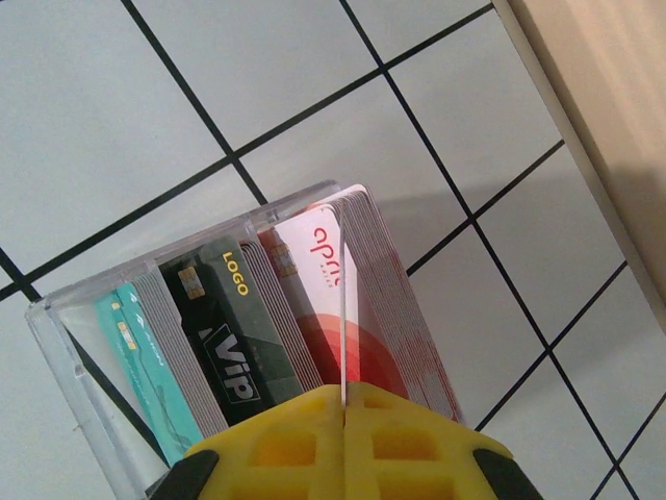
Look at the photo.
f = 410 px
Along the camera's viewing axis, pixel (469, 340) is 23.8 cm out.
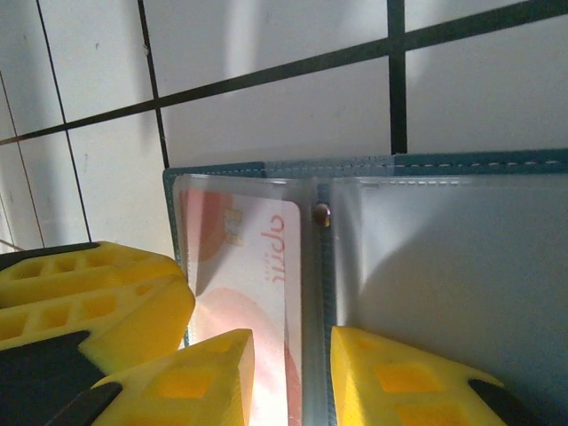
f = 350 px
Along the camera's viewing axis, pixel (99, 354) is 9.4 cm out.
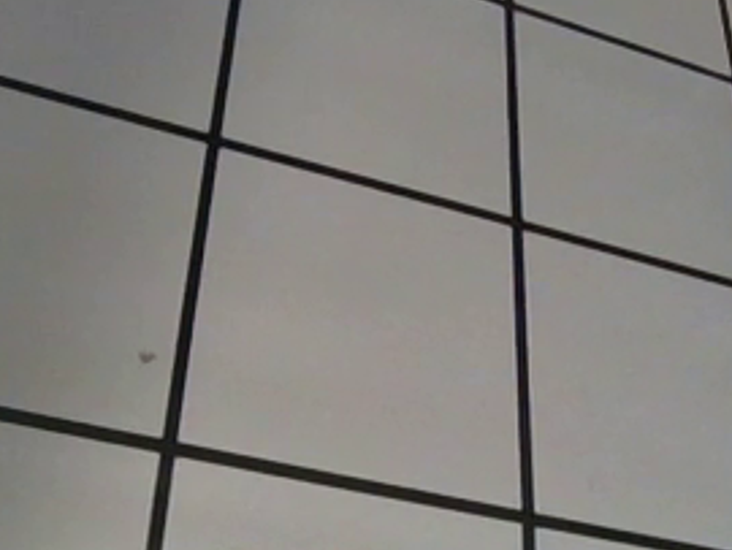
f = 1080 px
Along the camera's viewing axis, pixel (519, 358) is 31.8 cm out.
